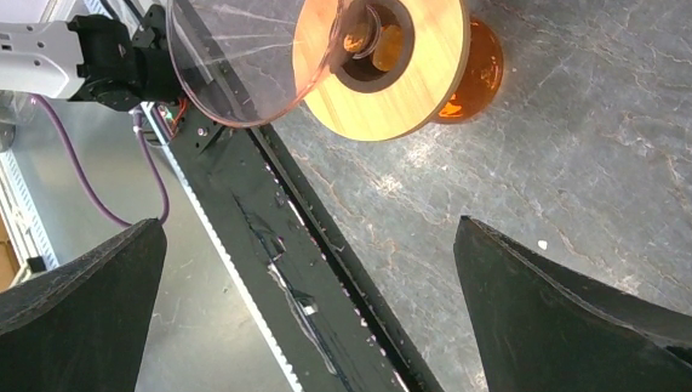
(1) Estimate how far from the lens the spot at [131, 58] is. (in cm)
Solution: 52.4 centimetres, roughly.
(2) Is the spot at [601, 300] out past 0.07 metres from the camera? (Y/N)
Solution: Y
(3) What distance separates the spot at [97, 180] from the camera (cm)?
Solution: That's 74.4 centimetres.
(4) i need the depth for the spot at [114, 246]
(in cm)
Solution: Roughly 11.7 centimetres.
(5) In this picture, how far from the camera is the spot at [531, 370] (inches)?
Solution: The camera is 4.1 inches from the spot at [531, 370].
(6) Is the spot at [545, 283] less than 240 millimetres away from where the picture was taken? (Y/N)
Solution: Y
